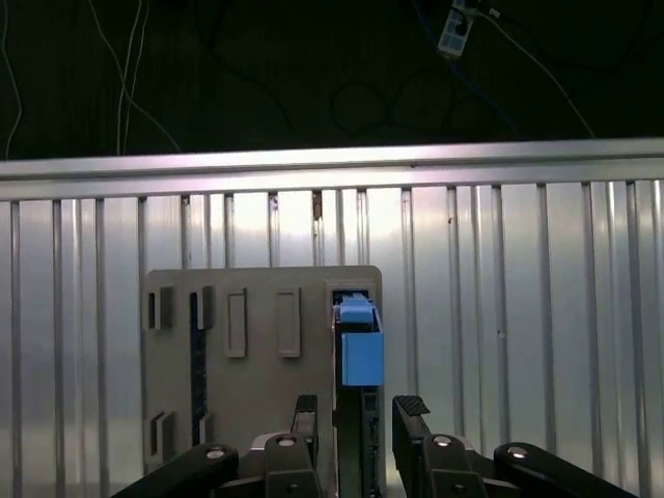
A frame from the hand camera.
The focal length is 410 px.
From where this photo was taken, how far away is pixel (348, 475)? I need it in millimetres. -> 207 mm
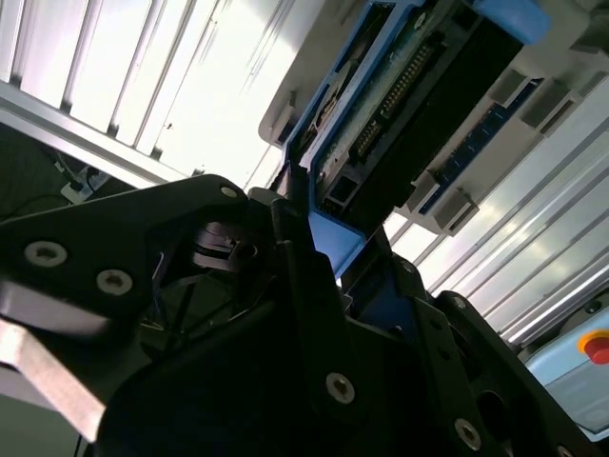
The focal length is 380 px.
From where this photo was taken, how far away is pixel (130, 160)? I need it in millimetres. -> 339 mm
